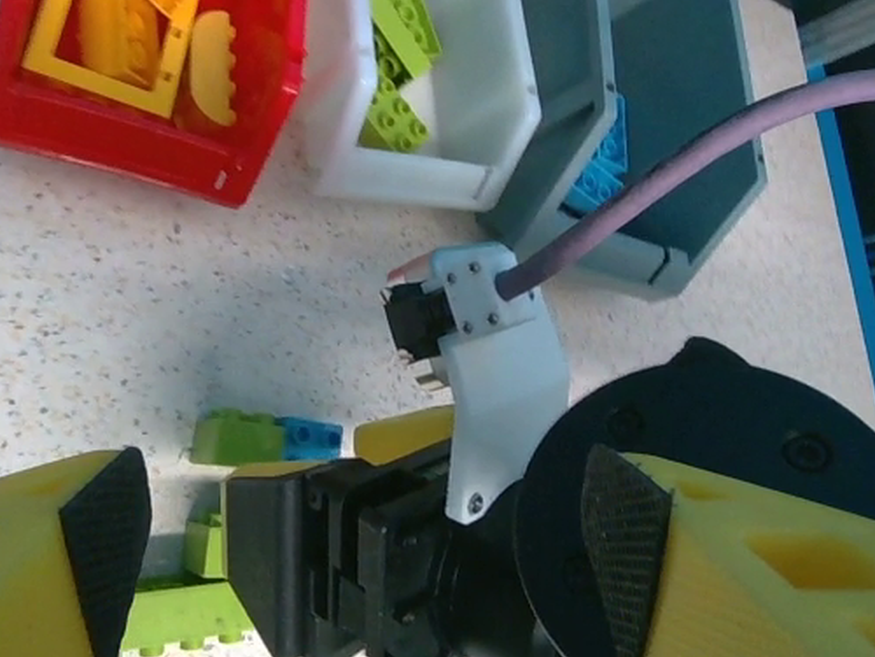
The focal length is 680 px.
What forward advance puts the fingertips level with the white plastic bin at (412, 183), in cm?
28
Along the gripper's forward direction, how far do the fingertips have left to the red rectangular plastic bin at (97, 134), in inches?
8
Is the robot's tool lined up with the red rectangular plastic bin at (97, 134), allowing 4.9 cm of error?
No
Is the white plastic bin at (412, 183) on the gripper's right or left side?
right
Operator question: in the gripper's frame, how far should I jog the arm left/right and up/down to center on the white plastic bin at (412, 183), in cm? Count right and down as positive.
(2, 7)
